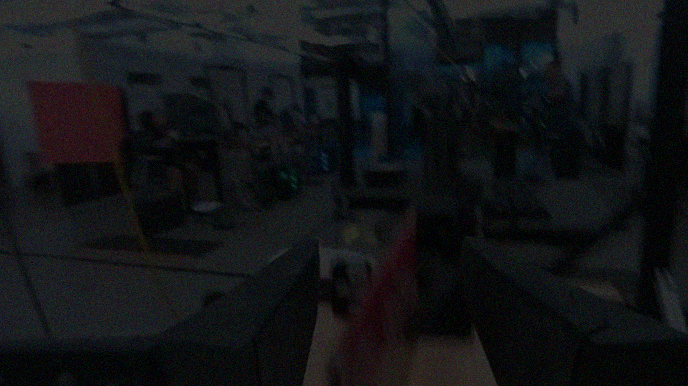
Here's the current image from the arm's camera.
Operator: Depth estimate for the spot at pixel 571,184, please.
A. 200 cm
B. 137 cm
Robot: B
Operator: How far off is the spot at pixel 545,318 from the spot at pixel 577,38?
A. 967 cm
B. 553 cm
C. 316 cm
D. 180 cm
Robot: B
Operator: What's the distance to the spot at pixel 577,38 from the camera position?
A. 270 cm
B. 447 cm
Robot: B
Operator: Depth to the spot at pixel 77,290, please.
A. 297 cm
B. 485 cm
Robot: A
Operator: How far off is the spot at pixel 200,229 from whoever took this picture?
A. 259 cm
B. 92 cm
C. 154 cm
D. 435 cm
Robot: D
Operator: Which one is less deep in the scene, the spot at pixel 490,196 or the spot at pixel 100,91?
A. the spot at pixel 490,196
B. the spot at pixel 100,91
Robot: A
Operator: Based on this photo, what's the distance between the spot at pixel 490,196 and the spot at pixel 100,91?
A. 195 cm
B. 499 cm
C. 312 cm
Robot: B
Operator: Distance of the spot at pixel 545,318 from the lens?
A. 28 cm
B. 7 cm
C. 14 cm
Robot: B
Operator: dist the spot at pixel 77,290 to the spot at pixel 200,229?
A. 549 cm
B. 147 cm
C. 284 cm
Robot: B
